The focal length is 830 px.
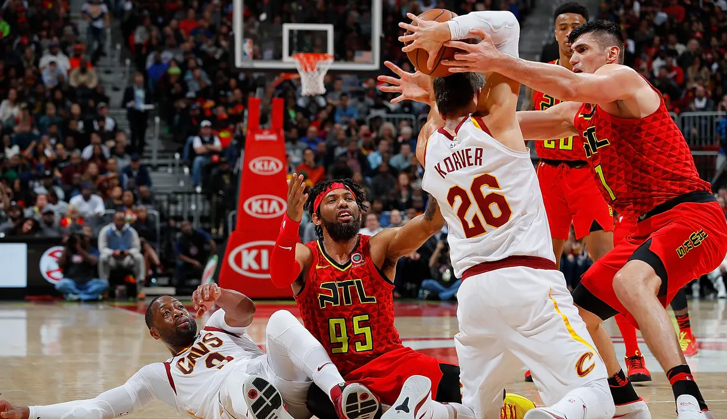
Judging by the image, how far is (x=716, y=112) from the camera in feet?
62.6

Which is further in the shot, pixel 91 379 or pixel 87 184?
pixel 87 184

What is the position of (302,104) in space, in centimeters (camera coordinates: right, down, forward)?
(-143, -248, 1962)

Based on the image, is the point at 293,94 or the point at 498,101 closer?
the point at 498,101

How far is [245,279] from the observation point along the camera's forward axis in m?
13.2

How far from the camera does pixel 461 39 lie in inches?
154

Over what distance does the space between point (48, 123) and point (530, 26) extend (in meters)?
13.1

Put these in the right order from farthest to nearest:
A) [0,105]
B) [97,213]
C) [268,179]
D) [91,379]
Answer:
[0,105] > [97,213] > [268,179] > [91,379]

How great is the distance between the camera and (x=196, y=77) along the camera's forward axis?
19984mm

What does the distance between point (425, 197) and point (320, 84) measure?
3.61 metres

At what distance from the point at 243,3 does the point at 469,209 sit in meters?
11.1

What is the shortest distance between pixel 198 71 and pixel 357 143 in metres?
4.53

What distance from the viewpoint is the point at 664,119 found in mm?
4621

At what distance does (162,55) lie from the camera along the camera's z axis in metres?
20.7

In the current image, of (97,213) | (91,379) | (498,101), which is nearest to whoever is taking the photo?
(498,101)

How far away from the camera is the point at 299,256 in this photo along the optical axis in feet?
16.5

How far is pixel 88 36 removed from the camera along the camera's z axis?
21.2 m

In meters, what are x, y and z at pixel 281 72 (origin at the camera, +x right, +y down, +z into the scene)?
(-1.36, -2.27, 13.84)

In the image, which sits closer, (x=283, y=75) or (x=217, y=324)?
(x=217, y=324)

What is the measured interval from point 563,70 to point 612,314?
1.48 meters

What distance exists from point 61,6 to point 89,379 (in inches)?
684

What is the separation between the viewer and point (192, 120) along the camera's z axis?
19.1 m

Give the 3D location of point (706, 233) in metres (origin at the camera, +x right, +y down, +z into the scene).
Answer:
(1.83, 0.13, 4.45)
